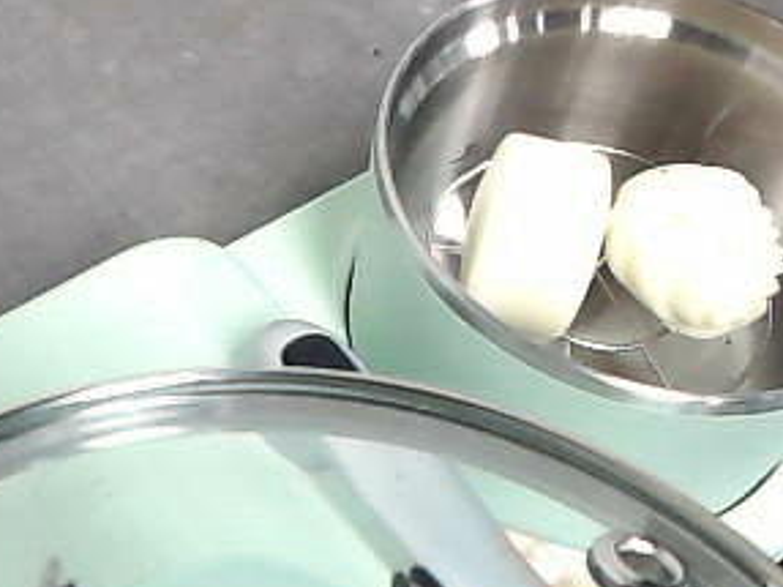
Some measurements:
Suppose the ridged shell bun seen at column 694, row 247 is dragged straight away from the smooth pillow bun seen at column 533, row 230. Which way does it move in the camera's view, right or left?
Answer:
Right.
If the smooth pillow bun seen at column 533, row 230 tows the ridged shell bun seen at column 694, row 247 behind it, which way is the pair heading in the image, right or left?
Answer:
Left.
